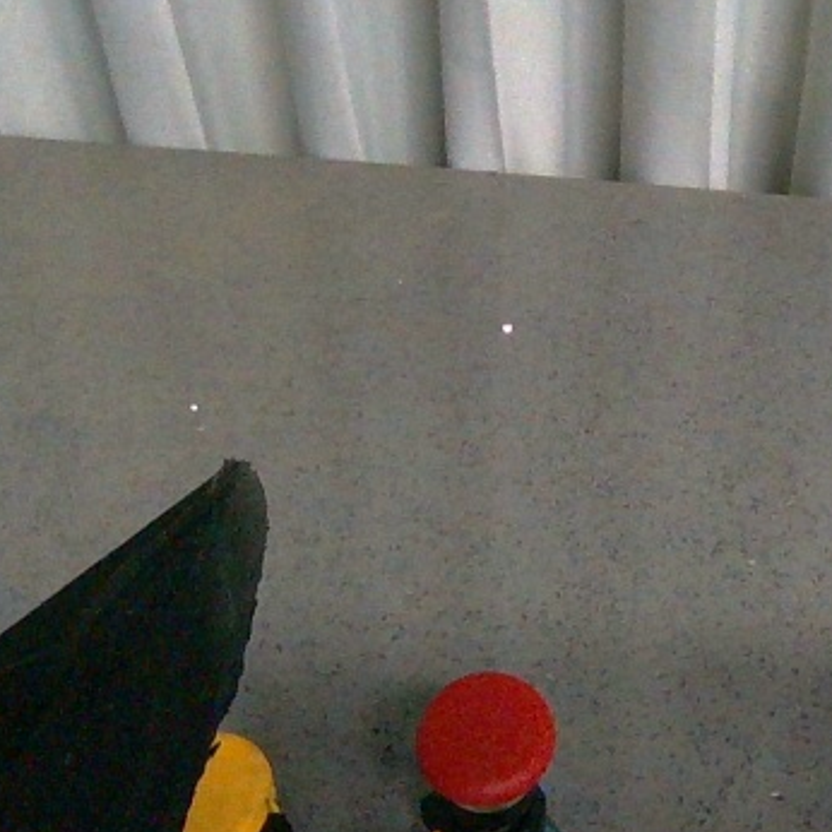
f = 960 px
If crop_x is updated from the red button at (489, 741)'s center x to the yellow button at (232, 799)'s center x, does the crop move toward the left or right? left
After a quarter turn counterclockwise, is the yellow button at (232, 799) below or above the red button at (489, 741)? below
